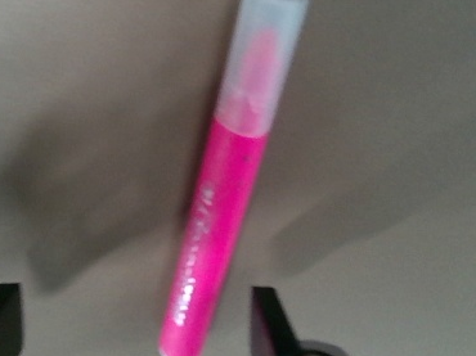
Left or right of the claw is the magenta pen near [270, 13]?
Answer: right
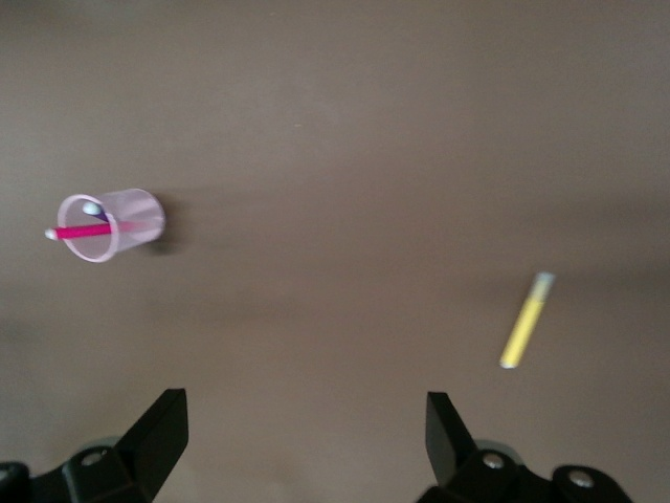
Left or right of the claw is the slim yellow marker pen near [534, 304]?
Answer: right
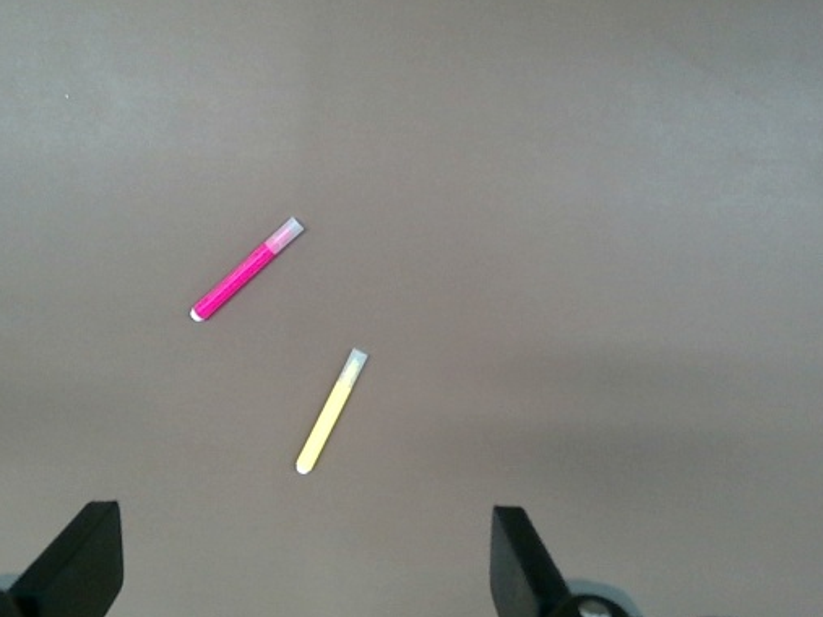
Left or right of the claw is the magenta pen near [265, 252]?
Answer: left
